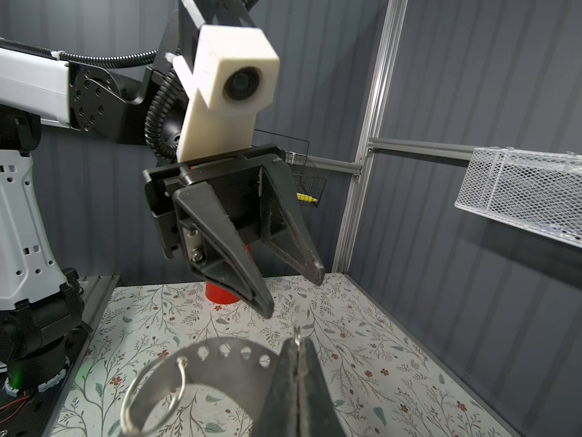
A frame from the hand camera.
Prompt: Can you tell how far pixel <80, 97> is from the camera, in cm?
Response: 23.2

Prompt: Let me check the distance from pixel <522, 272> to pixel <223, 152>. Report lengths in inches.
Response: 23.3

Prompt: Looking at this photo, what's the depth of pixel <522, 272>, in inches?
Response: 18.2

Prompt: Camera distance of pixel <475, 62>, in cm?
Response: 54.7

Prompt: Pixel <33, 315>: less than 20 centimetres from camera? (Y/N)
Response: N

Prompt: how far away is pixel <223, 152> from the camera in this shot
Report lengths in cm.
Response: 18.8

